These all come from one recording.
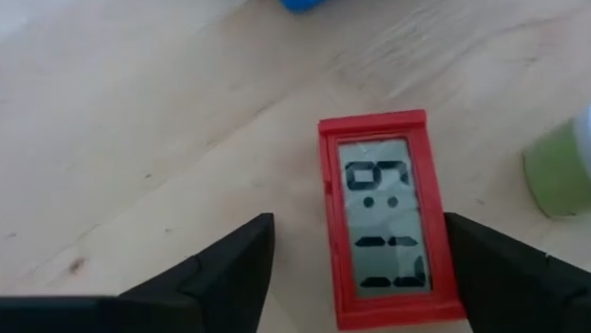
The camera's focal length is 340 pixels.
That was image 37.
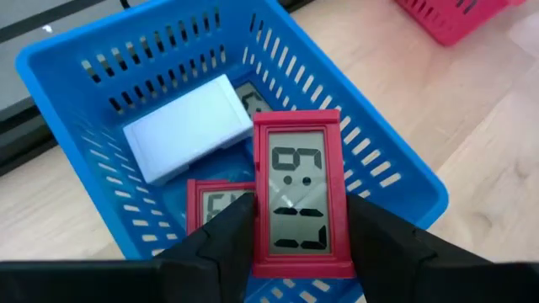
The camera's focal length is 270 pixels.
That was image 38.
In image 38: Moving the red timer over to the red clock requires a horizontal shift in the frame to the left.
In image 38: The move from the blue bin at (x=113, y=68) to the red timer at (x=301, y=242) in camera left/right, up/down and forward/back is 85 mm to the right, 71 mm down and 36 mm back.
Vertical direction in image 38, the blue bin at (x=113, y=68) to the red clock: down.
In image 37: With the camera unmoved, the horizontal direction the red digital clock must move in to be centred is left.
